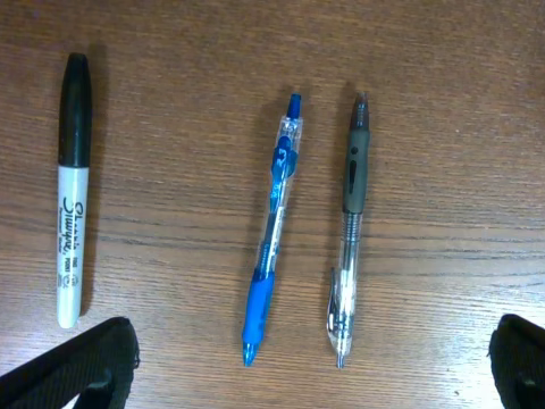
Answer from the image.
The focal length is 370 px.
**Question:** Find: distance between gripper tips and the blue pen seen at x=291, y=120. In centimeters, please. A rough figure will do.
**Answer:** Estimated at 11 centimeters.

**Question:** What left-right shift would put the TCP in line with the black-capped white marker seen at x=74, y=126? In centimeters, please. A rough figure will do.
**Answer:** Approximately 11 centimeters to the left.

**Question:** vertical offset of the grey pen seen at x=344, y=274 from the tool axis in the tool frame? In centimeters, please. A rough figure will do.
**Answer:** Shift 4 centimeters down.

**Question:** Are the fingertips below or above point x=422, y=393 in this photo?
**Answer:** The fingertips appear above point x=422, y=393 in the photo.

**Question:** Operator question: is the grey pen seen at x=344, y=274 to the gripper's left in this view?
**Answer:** No

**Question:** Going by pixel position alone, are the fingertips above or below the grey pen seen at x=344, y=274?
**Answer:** In the photo, the fingertips are below the grey pen seen at x=344, y=274.

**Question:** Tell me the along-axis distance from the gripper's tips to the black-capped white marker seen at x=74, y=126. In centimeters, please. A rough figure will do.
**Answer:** About 9 centimeters.

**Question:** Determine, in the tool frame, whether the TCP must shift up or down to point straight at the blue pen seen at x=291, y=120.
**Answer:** It's up.

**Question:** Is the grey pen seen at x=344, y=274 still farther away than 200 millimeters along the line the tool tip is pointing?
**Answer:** No

